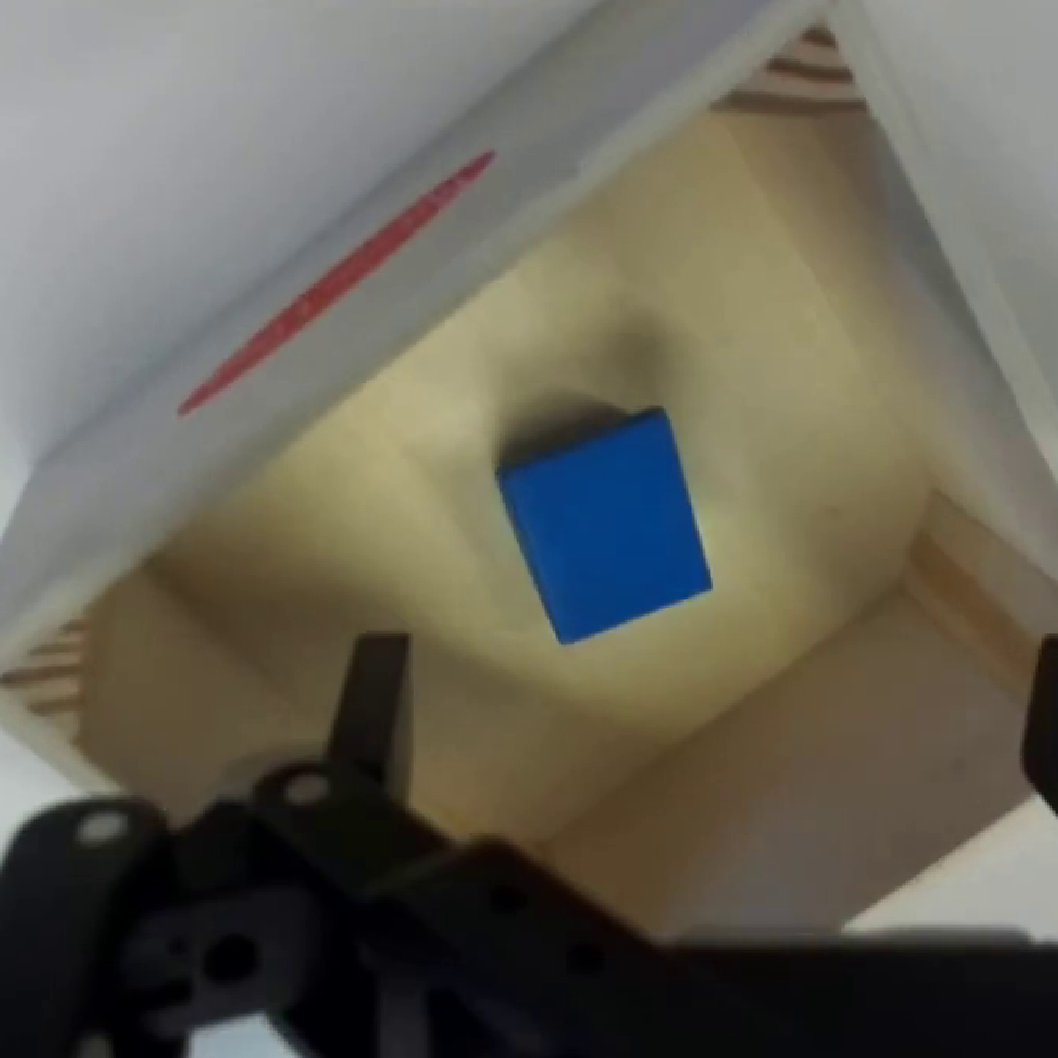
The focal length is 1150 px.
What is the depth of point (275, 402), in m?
0.129
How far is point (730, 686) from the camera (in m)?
0.239
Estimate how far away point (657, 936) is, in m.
0.211
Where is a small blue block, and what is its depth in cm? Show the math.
Pixel: (597, 503)
Opposite edges: (527, 559), (689, 496)
Span in the image = √((689 - 527)² + (559 - 496)²) = 174 px
Physical span ≈ 3.0 cm
Distance = focal length × physical span / span in the image = 1150 × 3.0 / 174 = 19.8 cm
